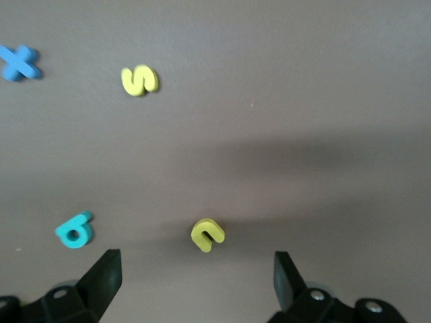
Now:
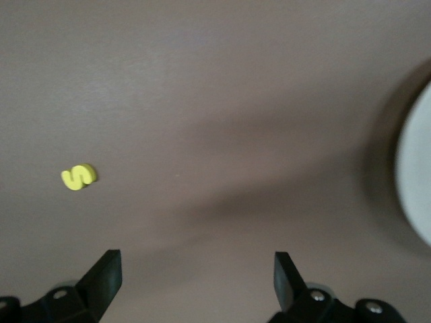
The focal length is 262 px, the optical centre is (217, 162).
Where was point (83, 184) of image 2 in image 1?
[143, 90]
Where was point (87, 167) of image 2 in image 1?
[153, 71]
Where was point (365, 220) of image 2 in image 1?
out of view
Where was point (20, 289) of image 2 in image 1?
[38, 201]
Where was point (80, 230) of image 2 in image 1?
[123, 146]
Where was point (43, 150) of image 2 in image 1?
[106, 42]
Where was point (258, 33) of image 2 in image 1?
out of view
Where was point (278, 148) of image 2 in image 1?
[372, 97]
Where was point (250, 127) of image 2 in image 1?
[347, 66]
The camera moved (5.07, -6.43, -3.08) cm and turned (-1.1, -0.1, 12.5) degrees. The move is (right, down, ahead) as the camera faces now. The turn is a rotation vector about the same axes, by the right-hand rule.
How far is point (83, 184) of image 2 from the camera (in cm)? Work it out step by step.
In image 1: (143, 90)
Lens distortion: small
With the camera's turn undone = (143, 90) rotated by (1.1, 0.1, -12.5) degrees = (129, 102)
Shift in y = 102 - 184 = -82 px
Pixels from centre = 102 - 162 = -60 px
Depth = (focal length * move down - pixels from centre * move ahead) / shift = (262 * (-6.43) - (-60) * (-3.08)) / (-82) = (-1684.66 - 184.8) / (-82) = -1869.46 / (-82) = 22.8 cm
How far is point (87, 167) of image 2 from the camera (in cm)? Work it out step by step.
In image 1: (153, 71)
Lens distortion: small
With the camera's turn undone = (153, 71) rotated by (1.1, 0.1, -12.5) degrees = (134, 82)
Shift in y = 82 - 167 = -85 px
Pixels from centre = 82 - 162 = -80 px
Depth = (focal length * move down - pixels from centre * move ahead) / shift = (262 * (-6.43) - (-80) * (-3.08)) / (-85) = (-1684.66 - 246.4) / (-85) = -1931.06 / (-85) = 22.7 cm
